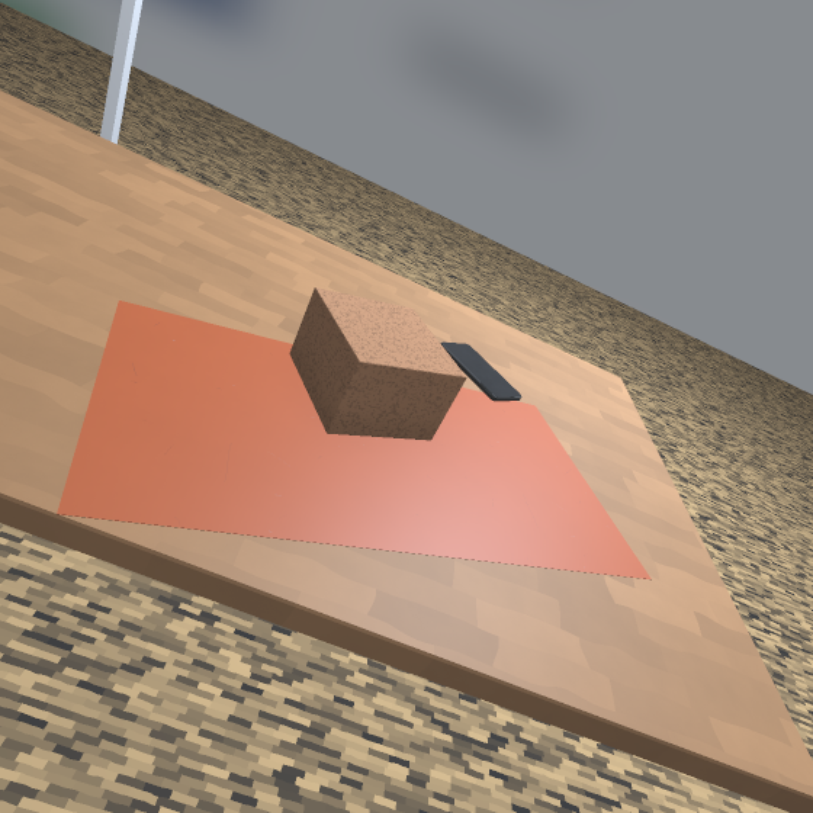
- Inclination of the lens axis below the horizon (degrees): 29
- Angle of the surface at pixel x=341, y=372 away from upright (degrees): 0
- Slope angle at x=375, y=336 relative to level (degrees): 0
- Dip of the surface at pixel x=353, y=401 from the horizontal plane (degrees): 90
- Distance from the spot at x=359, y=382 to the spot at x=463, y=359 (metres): 0.363
